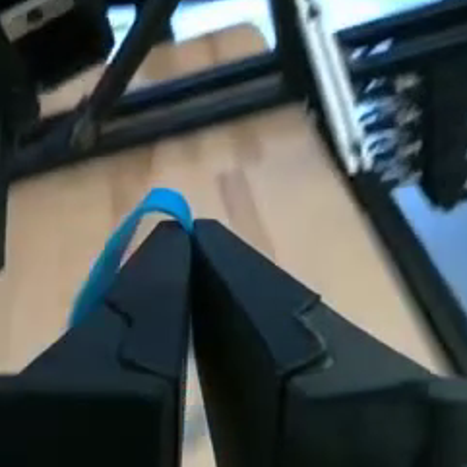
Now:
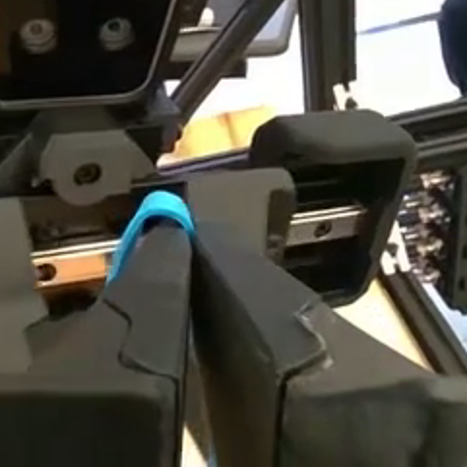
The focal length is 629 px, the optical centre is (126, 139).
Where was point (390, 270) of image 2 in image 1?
[354, 169]
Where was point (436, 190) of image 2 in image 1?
[411, 92]
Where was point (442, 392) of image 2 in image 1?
on the gripper
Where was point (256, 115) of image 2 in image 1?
[238, 30]
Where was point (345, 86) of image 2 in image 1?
out of view
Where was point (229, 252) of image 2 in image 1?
on the gripper
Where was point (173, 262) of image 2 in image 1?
on the gripper
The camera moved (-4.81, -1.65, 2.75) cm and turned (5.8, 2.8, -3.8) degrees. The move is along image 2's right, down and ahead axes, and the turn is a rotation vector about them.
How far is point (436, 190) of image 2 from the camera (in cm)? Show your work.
In image 1: (411, 92)
Lens distortion: small
Corrected for the turn = (411, 92) rotated by (-5.8, -2.8, 3.8) degrees = (375, 174)
Disparity in x = 375 - 436 = -61 px
Pixels from centre = 375 - 126 = 249 px
Depth = (focal length · move right - pixels from centre · move ahead) / disparity = (629 · (-4.81) - 249 · 2.75) / (-61) = (-3025.49 - 684.75) / (-61) = -3710.24 / (-61) = 60.8 cm
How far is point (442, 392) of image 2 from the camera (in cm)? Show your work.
In image 1: it moves with the camera, so can't triangulate
Estimated depth ≈ 3.5 cm
